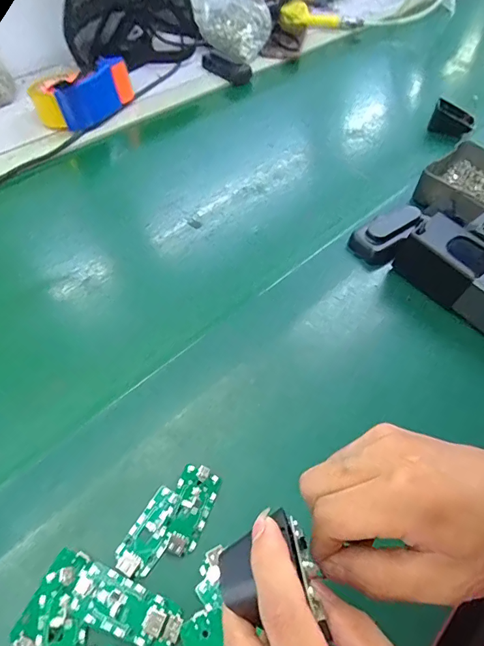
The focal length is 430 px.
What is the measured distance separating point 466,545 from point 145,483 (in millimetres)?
238

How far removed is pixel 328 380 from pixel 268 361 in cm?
6.0

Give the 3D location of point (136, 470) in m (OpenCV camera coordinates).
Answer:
(-0.087, 0.121, 0.350)

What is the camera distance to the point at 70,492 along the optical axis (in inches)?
13.28

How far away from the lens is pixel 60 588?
0.293 meters

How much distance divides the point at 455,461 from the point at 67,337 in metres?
0.960

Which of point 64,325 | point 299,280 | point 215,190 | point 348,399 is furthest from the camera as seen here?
point 64,325

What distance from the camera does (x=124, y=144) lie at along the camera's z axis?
0.774m

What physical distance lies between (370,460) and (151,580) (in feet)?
0.635

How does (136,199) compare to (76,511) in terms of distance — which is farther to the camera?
(136,199)

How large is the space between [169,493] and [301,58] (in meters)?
0.935

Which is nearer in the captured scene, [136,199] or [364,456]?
[364,456]

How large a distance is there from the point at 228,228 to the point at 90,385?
64.3cm

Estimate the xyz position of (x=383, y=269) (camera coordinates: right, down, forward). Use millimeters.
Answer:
(164, -62, 495)

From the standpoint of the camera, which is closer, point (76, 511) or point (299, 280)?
point (76, 511)

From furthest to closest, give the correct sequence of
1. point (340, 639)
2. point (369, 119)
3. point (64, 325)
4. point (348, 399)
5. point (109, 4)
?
point (64, 325) > point (109, 4) > point (369, 119) > point (348, 399) > point (340, 639)

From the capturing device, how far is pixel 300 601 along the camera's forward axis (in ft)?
0.560

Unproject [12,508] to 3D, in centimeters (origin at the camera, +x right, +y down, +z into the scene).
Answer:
(-17.9, 14.5, 33.2)

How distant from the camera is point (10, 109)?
2.389ft

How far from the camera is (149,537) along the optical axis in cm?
31.9

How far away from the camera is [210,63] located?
0.830 metres

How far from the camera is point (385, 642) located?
0.192m

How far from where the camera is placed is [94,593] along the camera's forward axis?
0.957 feet
